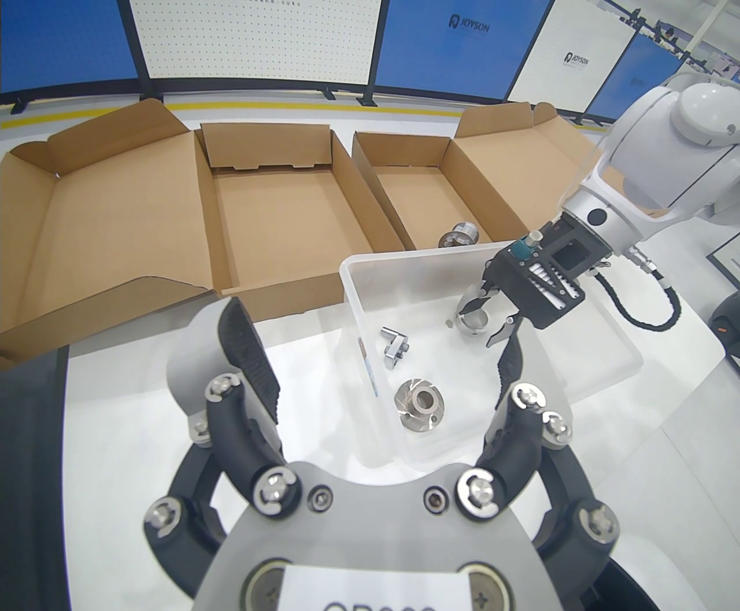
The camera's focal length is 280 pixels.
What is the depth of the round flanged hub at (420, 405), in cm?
29.6
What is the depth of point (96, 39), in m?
1.194
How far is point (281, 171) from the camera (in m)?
0.488
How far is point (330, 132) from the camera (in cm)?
48.1
